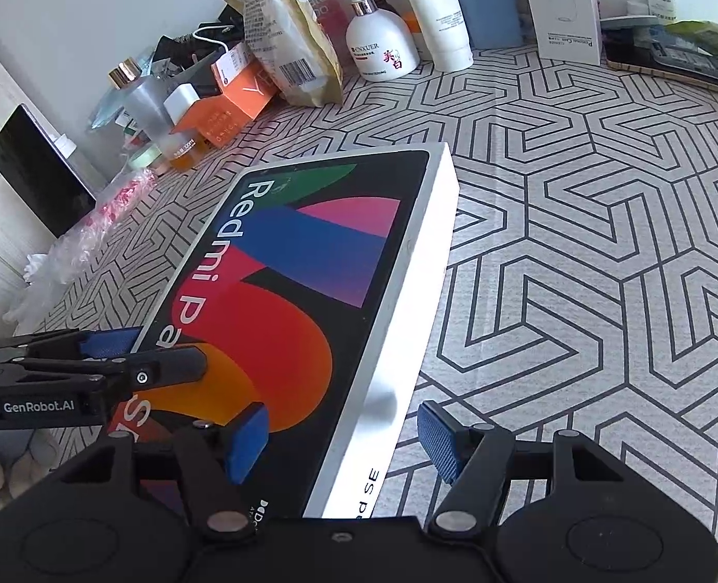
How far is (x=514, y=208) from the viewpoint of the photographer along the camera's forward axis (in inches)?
9.00

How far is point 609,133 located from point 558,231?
123mm

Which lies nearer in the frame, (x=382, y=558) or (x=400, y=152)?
(x=382, y=558)

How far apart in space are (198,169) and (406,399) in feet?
1.36

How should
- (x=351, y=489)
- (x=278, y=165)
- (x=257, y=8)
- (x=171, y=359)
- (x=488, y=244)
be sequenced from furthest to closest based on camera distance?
(x=257, y=8), (x=278, y=165), (x=488, y=244), (x=171, y=359), (x=351, y=489)

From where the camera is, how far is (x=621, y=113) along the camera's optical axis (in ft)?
0.81

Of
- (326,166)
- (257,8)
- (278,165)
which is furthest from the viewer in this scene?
(257,8)

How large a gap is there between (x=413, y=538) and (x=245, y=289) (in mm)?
181

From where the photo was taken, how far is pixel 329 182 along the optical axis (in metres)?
0.24

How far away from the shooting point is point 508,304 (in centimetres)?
19.3

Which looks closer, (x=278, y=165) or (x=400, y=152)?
(x=400, y=152)

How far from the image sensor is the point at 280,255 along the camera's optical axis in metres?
0.22

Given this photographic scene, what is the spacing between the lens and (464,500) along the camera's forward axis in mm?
60

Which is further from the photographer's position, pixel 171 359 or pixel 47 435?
pixel 47 435

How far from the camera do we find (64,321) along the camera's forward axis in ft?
1.25

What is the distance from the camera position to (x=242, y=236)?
0.799 feet

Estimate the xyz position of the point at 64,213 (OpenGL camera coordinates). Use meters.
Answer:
(-0.465, 0.137, -0.477)

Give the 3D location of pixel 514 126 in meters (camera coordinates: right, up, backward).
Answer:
(0.126, 0.136, -0.277)

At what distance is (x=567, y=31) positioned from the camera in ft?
0.94

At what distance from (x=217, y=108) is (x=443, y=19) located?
272 millimetres

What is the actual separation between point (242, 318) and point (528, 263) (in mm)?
160

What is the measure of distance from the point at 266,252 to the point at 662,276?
0.23 m

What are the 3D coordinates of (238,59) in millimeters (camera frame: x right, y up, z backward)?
(-140, 284, -391)
